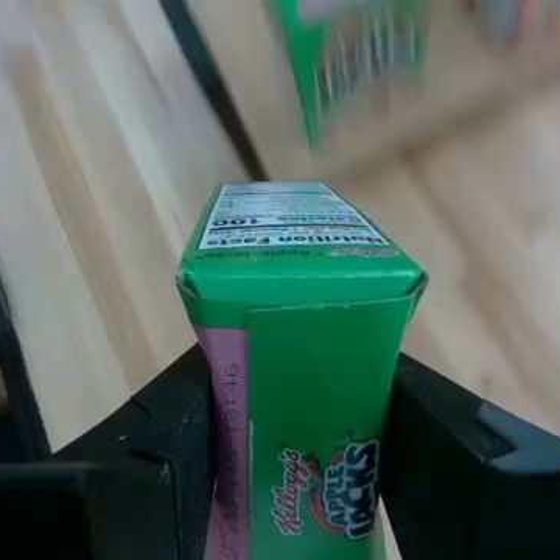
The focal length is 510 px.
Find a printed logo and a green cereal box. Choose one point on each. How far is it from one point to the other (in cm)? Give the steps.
Printed logo: pixel (341, 484), depth ≈ 8.7 cm
Green cereal box: pixel (355, 39), depth ≈ 23.9 cm
Difference in the image plane ≈ 15.2 cm
Depth difference = 23.9 − 8.7 = 15.2 cm
Straight-line distance = √(difference in the image plane² + depth difference²) = √(15.2² + 15.2²) = 21.5 cm
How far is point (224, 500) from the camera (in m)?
0.091
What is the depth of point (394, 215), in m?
0.355
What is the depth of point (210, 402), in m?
0.083
